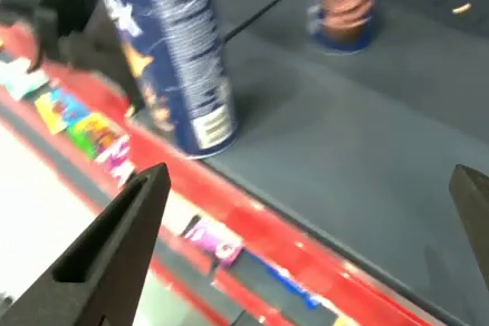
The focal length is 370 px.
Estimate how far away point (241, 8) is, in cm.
42.2
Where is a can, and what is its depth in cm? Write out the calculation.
Position in the image: (342, 9)
Edge pixels: (309, 20), (376, 20)
Span in pixels = 376 - 309 = 67 px
True span ≈ 6.4 cm
Distance = focal length * true span / span in pixels = 370 * 6.4 / 67 = 35.3 cm
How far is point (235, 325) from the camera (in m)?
1.029
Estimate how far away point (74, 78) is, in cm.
38.1
